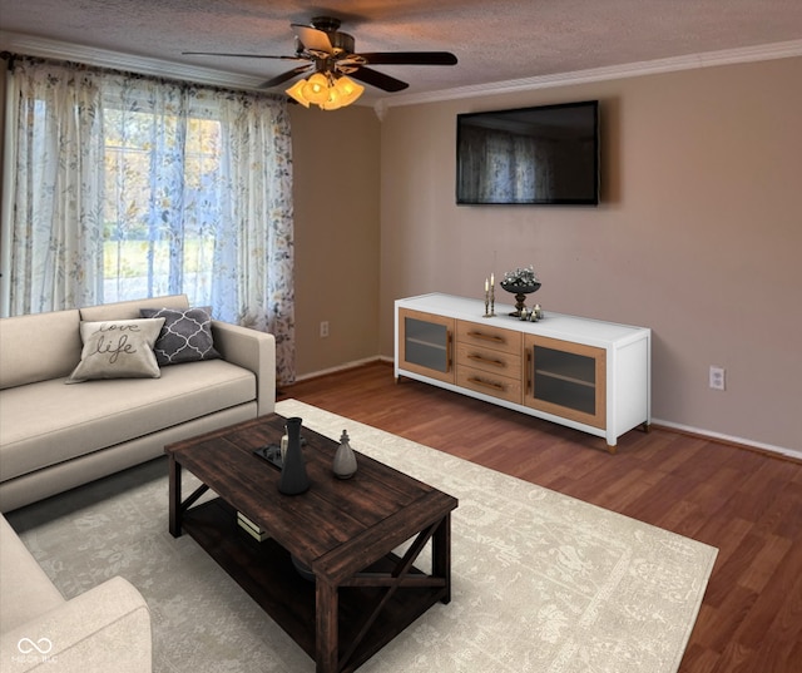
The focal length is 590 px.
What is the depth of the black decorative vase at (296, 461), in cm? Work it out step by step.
Edges: (300, 417), (291, 495)
True size ≈ 29.1 cm
Apparent size = sqrt((300 - 291)^2 + (495 - 417)^2) = 79 px
Distance = focal length * true size / apparent size = 590 * 29.1 / 79 = 217.3 cm
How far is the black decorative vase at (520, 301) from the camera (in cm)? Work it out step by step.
Edges: (500, 285), (541, 285)
True size ≈ 29.6 cm
Apparent size = 541 - 500 = 41 px
Distance = focal length * true size / apparent size = 590 * 29.6 / 41 = 426.0 cm
